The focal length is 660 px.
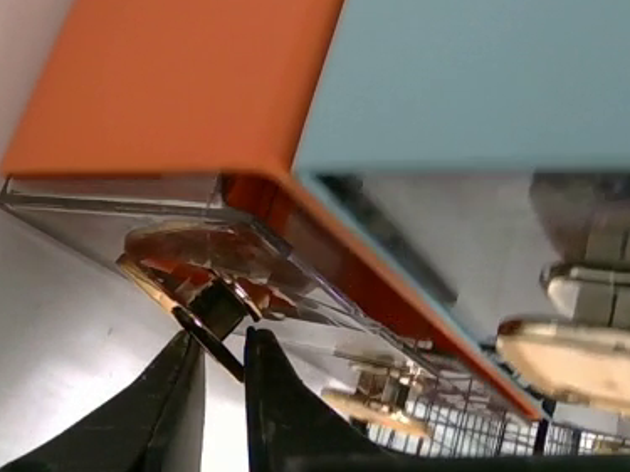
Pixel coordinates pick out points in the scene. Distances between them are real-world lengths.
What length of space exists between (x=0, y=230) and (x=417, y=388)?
119 mm

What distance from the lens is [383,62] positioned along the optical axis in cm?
8.8

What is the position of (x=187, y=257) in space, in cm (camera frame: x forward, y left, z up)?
(12.2, 2.4, -0.4)

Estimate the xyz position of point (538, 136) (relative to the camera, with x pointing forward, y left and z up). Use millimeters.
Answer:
(72, -23, 10)

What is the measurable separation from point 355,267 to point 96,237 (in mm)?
53

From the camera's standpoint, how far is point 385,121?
0.083 meters

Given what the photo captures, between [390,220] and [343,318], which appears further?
[343,318]

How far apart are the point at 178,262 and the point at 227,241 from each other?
0.023m

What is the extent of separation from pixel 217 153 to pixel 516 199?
0.041 metres

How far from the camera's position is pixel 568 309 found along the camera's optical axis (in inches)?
3.81

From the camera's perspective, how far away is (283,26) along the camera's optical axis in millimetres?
99

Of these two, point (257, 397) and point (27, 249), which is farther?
point (27, 249)

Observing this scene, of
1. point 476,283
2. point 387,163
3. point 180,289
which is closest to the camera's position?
point 387,163

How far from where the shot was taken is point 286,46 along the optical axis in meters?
0.097

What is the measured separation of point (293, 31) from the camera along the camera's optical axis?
0.321ft

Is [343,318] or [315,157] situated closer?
[315,157]

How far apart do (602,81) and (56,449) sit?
7.4 centimetres

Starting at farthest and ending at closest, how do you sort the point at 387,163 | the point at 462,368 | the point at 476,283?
1. the point at 462,368
2. the point at 476,283
3. the point at 387,163

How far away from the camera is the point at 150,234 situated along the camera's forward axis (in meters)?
0.116

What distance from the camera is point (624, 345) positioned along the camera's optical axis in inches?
3.30

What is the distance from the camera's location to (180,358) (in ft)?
0.382

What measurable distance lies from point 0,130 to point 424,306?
9.4 cm

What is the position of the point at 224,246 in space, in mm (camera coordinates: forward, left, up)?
(110, 15, -2)
